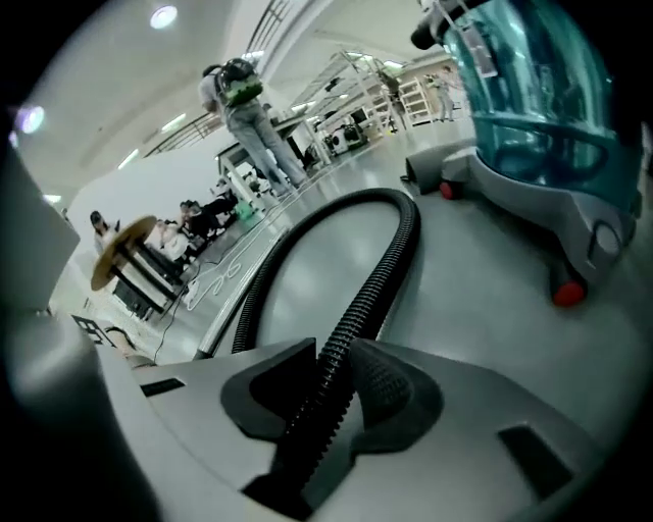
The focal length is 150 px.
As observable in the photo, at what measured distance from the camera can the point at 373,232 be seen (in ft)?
1.144

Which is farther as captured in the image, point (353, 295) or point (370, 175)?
point (370, 175)

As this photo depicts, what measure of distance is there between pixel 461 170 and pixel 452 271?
0.207 metres

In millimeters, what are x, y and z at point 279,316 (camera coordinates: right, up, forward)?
(-105, -108, 300)

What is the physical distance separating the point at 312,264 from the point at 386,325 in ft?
0.764

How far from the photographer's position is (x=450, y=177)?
246mm

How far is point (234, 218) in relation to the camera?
10.710ft

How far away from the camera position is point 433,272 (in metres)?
0.206

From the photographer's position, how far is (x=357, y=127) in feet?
6.808

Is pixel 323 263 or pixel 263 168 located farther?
pixel 263 168

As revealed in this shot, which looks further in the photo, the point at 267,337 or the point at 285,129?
the point at 285,129

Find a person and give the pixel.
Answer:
(250, 117)

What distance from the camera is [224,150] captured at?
3.810ft

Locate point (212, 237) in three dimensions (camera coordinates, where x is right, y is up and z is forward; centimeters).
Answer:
(-253.1, 58.9, 284.1)

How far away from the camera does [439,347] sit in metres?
0.139

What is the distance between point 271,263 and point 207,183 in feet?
13.926

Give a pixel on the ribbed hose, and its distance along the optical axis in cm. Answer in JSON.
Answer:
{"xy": [380, 274], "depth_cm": 21.1}

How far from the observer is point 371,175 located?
2.208 ft
